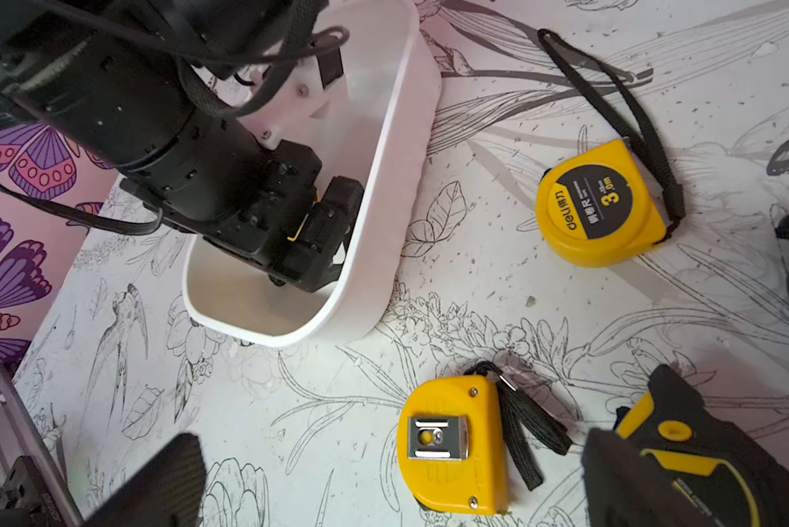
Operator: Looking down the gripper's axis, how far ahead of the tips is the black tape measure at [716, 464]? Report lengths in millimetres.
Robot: The black tape measure at [716, 464] lies ahead of the gripper tips, along the gripper axis, by 40 mm.
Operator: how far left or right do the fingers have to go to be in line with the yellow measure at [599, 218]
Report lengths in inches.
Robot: Seen from the wrist camera, the yellow measure at [599, 218] is offset from the fingertips by 4 in right.
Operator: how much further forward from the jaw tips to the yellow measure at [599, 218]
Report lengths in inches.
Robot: The approach-axis offset between the TCP and the yellow measure at [599, 218] is 5 in.
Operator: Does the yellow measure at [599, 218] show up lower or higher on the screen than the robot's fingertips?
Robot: The yellow measure at [599, 218] is higher in the picture.
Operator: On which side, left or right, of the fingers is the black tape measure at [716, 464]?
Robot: In the photo, the black tape measure at [716, 464] is found to the right of the gripper.
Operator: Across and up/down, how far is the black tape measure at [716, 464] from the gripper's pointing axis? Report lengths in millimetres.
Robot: To center the black tape measure at [716, 464] on the tool axis, the gripper moves 115 mm right and 58 mm down.
